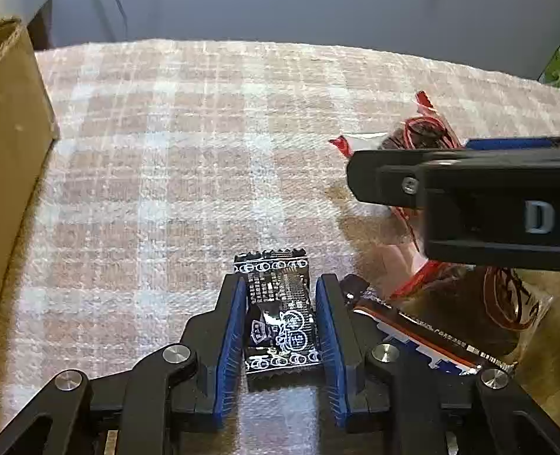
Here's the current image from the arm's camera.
I'm trying to tell which is farther from the camera, the spot at pixel <287, 427> or the spot at pixel <42, 37>. Between the spot at pixel <287, 427> and the spot at pixel <42, 37>, the object deeper in the scene is the spot at pixel <42, 37>.
Which is further off, the spot at pixel <344, 25> or the spot at pixel <523, 362>? Of the spot at pixel <344, 25> and the spot at pixel <523, 362>, the one farther from the camera is the spot at pixel <344, 25>.
Distance, the spot at pixel <40, 239> to the spot at pixel <344, 25>? [cm] The Euclidean distance from the spot at pixel <40, 239> to the spot at pixel <344, 25> measures 59.8 cm.
Who's closer to the camera, the black candy wrapper seen at <279, 318> or the spot at pixel <354, 425>? Of the black candy wrapper seen at <279, 318> and the spot at pixel <354, 425>, nearest the camera position is the spot at pixel <354, 425>.
how far is the black candy wrapper seen at <279, 318> from the spot at pixel <523, 362> in real life
[cm] The real-world distance between the spot at pixel <523, 362> and the black candy wrapper seen at <279, 318> is approximately 10.8 cm.
Compute the depth of the spot at pixel <40, 239> in camera coordinates. [cm] The spot at pixel <40, 239> sits 11.7 cm from the camera.
